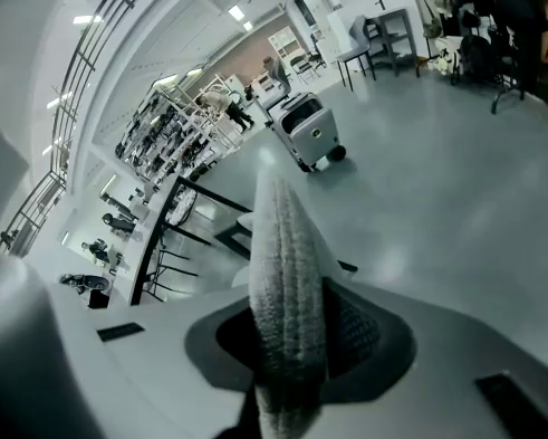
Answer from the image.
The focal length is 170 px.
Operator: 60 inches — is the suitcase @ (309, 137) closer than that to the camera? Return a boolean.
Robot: True
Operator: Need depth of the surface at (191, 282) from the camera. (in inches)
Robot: 65.3
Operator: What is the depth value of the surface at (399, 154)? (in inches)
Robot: 33.2
